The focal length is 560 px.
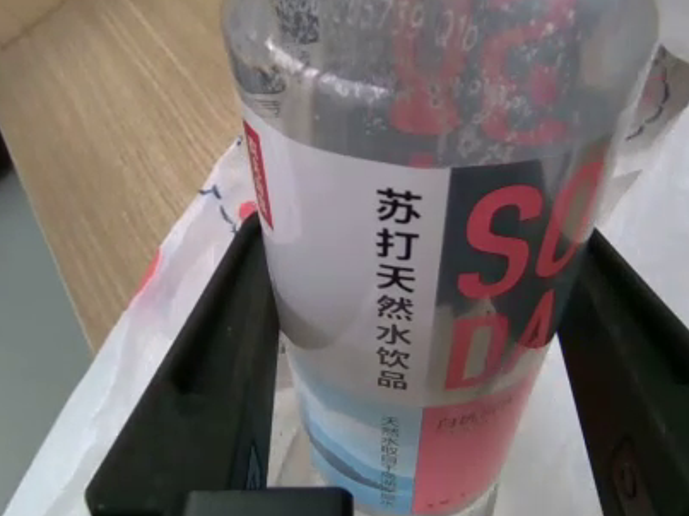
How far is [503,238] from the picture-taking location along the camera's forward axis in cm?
7.8

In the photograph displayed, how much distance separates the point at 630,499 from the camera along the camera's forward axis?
0.081 m

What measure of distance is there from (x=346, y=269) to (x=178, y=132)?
0.903 feet

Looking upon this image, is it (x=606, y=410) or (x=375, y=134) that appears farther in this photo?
(x=606, y=410)

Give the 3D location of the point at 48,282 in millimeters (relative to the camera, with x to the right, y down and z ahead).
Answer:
(-670, 56, 1283)

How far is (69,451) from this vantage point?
0.165m

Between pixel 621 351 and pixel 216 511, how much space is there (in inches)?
2.46

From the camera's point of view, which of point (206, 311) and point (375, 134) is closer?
point (375, 134)

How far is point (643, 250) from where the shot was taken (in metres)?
0.133

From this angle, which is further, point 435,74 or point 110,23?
point 110,23

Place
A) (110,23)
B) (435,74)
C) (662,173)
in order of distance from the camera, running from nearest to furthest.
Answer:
(435,74) < (662,173) < (110,23)

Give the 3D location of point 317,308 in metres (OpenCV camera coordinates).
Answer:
(-0.004, 0.008, 0.094)

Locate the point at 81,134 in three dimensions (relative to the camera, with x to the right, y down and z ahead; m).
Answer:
(-0.169, -0.080, 0.361)

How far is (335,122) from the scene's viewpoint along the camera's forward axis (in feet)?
0.226

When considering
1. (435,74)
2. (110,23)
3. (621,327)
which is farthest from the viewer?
(110,23)

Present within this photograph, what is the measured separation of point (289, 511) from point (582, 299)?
0.063 meters

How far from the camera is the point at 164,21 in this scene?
15.50 inches

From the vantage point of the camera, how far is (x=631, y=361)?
83 mm

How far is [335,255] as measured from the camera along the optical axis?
0.272 ft

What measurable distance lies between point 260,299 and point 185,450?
1.29 inches

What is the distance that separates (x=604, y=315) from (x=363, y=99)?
0.182 ft

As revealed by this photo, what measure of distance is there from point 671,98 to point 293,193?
0.200 meters

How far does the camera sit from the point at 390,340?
0.092 meters
